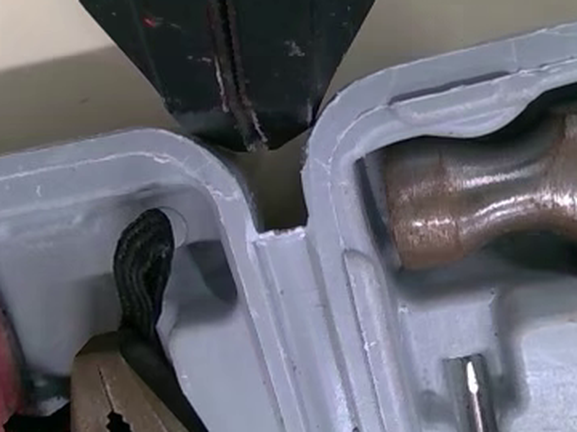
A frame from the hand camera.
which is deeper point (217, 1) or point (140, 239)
Point (140, 239)
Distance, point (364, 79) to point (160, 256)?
1.7 inches
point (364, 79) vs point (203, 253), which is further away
Point (203, 253)
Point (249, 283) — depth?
3.8 inches
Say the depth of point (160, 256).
4.0 inches
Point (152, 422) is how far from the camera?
4.2 inches
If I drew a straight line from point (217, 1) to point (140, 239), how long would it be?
1.9 inches
